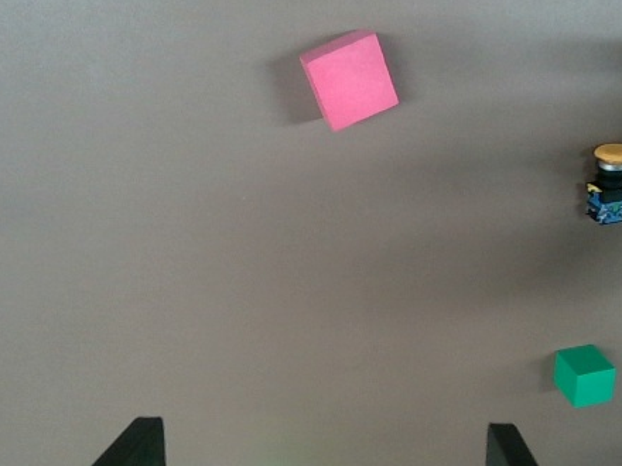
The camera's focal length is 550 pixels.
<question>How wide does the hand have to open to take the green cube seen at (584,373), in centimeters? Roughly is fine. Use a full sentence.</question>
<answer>The width across the green cube seen at (584,373) works out to 7 cm.</answer>
